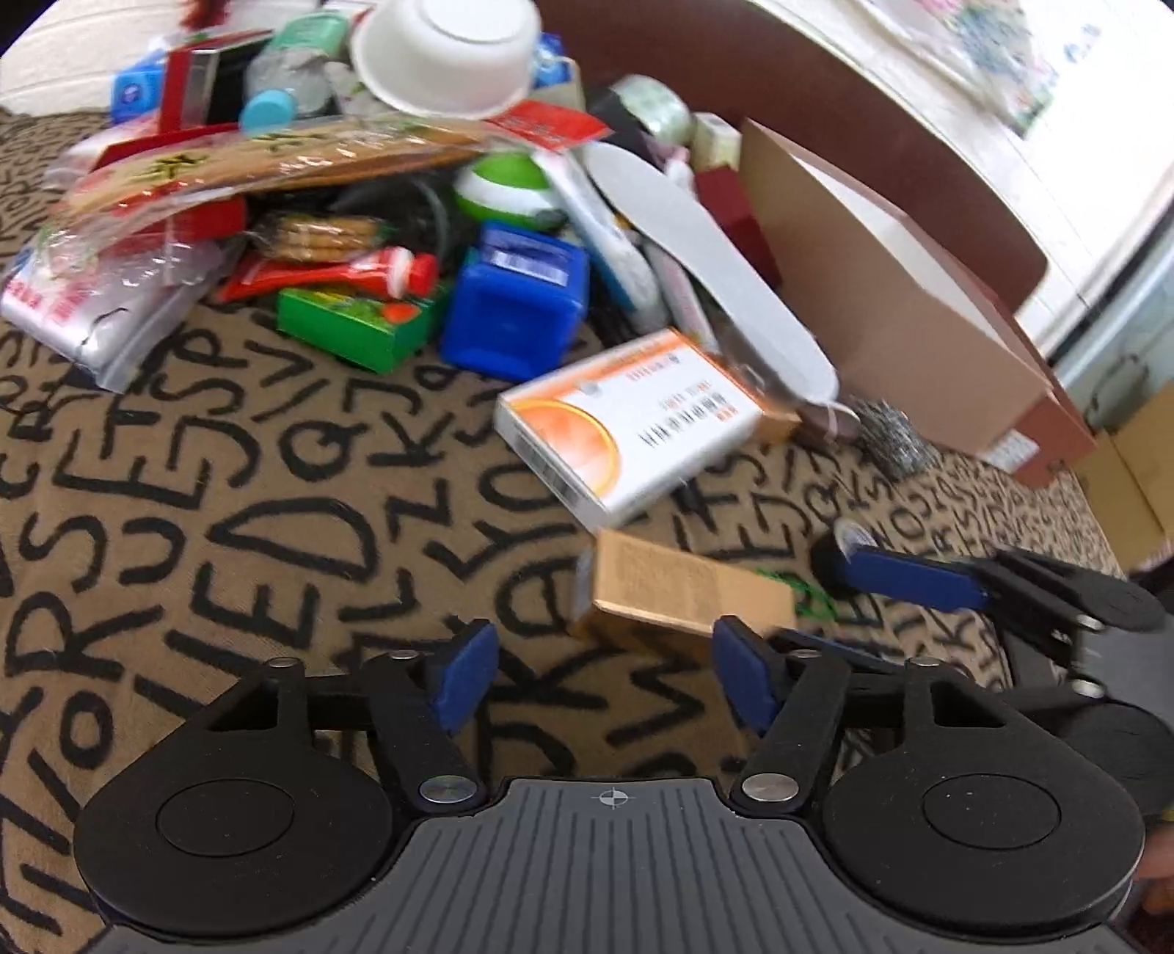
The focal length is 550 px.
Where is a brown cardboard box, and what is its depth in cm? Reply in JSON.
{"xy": [646, 597], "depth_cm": 17.8}
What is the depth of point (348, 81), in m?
0.229
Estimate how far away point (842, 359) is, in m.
0.346
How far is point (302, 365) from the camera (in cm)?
20.7
